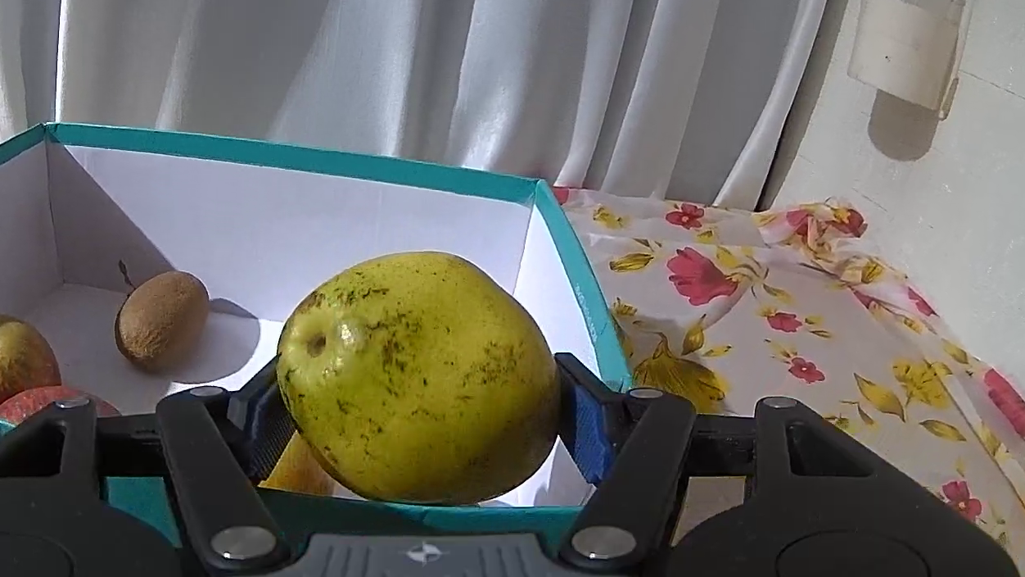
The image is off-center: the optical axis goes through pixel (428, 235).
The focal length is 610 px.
<question>quick one: x, y, z of the large speckled yellow-green pear from the camera in inches? axes x right, y up, z backward.</question>
<answer>(0.0, -1.0, -3.8)</answer>
